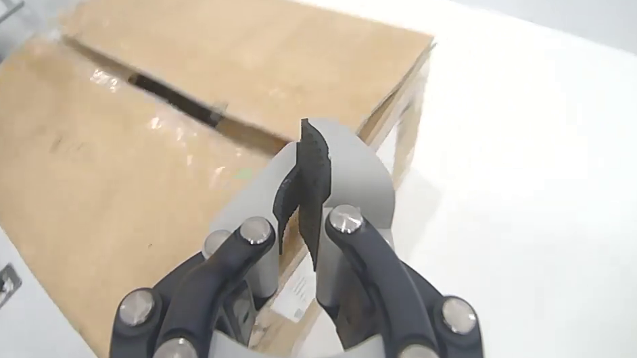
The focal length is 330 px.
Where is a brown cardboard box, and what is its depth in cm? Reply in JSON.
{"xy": [105, 183], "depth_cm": 18.2}
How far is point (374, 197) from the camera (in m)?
0.097
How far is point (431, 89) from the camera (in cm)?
37.6
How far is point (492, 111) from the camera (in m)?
0.346
